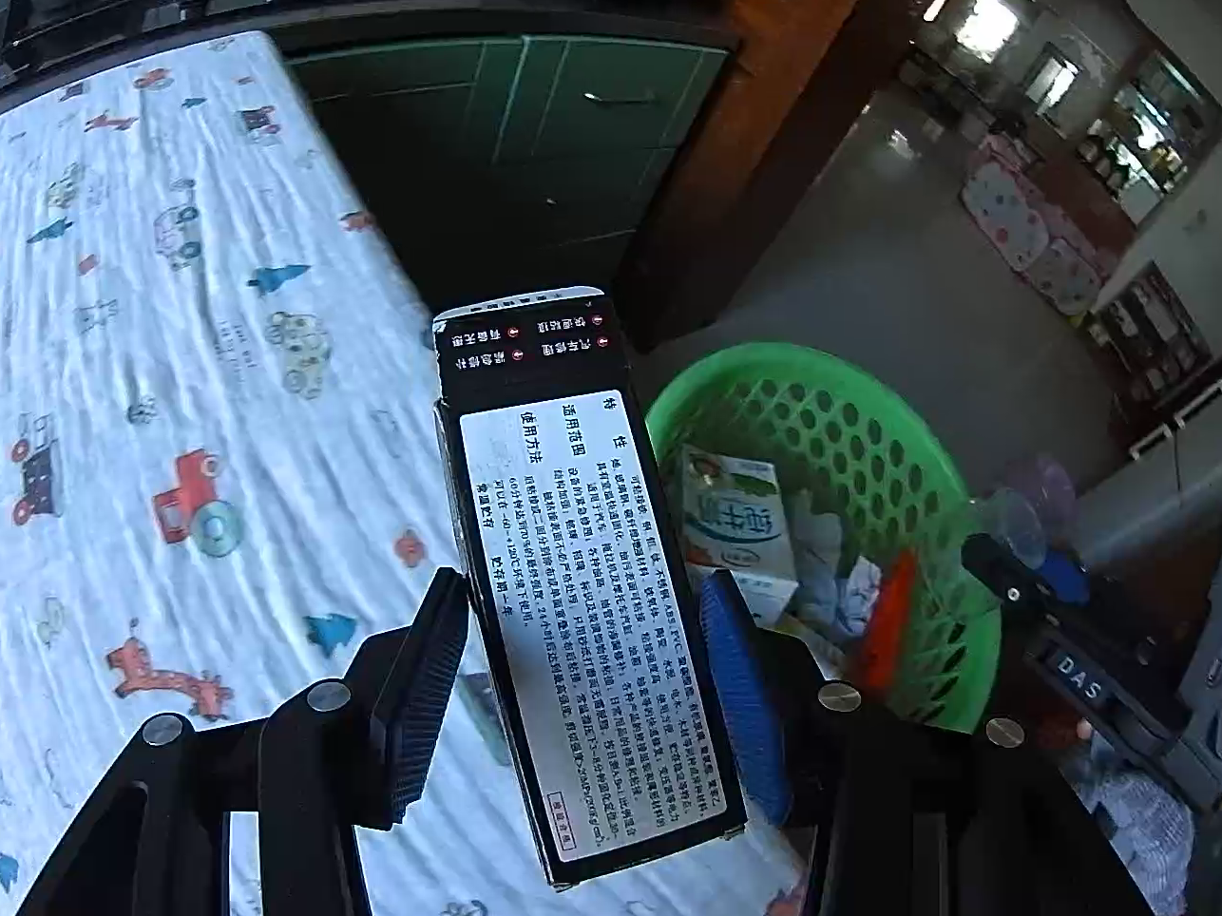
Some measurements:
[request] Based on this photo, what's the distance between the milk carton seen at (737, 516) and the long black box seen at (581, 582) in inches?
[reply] Just about 8.9 inches.
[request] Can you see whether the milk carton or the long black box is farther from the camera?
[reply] That would be the milk carton.
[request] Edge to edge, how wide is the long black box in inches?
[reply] Roughly 1.7 inches.
